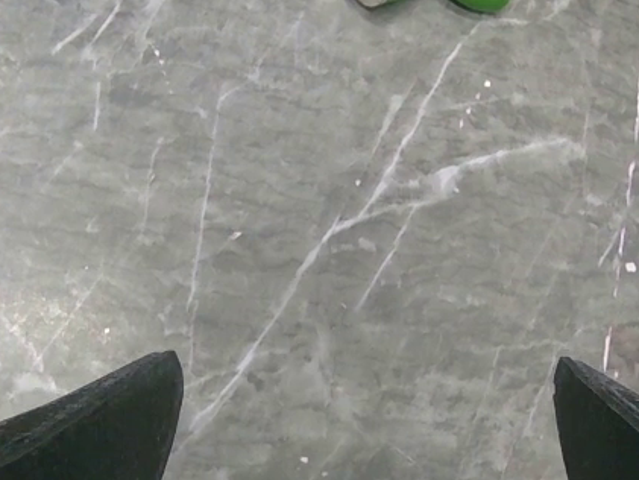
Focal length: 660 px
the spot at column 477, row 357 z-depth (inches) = 12.1
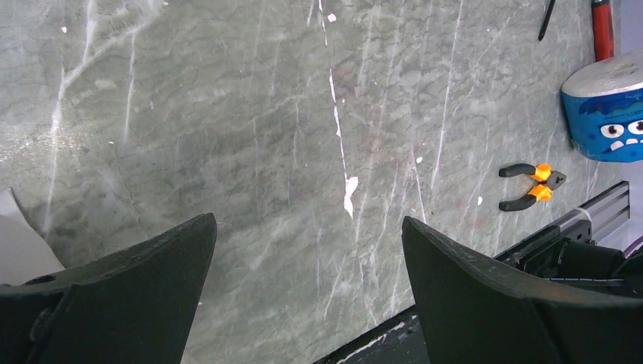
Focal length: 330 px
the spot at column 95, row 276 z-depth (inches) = 3.0
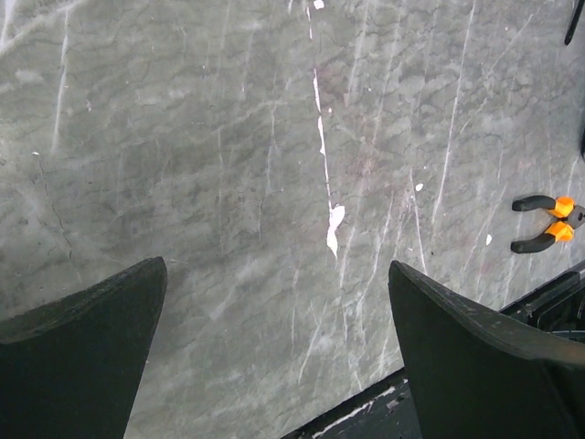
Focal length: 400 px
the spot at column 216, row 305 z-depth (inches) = 8.3
